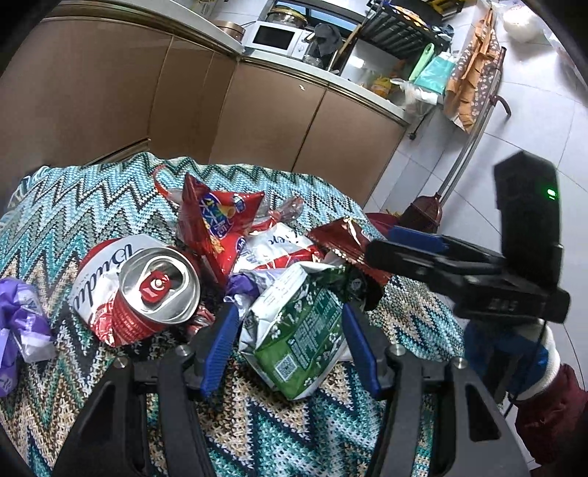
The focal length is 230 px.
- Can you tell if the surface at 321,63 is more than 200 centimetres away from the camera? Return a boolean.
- false
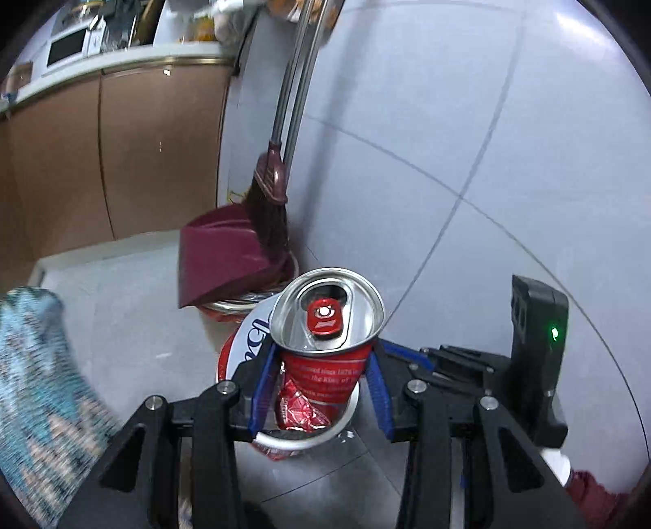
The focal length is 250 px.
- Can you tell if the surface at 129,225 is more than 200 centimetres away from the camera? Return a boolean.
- false
